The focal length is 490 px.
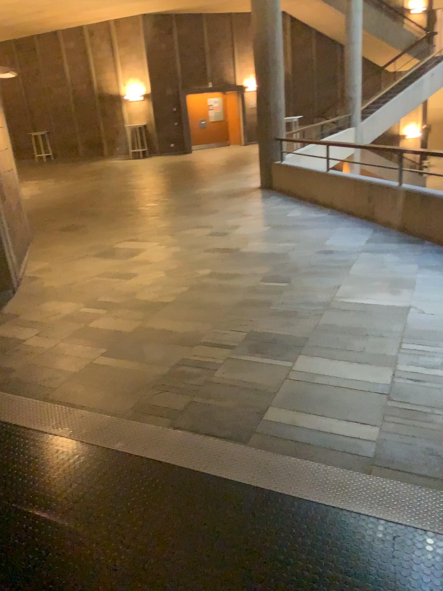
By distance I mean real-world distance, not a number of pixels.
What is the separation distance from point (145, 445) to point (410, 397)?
1464 millimetres

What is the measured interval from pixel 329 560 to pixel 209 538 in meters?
0.46

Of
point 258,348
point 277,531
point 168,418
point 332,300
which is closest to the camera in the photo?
point 277,531

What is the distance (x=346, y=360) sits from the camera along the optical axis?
10.4 ft

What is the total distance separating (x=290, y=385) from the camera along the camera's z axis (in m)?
2.94

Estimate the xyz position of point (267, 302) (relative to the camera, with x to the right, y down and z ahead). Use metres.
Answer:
(0.40, 0.11, 4.17)

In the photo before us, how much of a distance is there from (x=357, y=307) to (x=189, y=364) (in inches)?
58.6

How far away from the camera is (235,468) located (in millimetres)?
2279

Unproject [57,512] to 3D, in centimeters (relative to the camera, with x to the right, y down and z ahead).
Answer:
(-69, 94, 206)

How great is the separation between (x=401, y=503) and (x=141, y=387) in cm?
164

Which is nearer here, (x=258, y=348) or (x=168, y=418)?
(x=168, y=418)

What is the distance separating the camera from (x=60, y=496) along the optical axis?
7.05 feet

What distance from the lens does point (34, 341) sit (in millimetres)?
3836

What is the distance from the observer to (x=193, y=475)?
2250 mm

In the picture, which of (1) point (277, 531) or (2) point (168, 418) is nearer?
(1) point (277, 531)

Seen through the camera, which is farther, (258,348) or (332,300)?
(332,300)

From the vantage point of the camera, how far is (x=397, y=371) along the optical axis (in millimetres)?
2965

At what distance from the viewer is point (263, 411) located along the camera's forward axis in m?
2.72

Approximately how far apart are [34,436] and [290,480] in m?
1.38

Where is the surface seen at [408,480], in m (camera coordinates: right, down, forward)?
(0.82, 0.83, 2.13)

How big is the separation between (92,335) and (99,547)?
7.01 feet

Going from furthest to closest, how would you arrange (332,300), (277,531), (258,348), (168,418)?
(332,300) → (258,348) → (168,418) → (277,531)

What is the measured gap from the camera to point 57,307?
14.7 ft
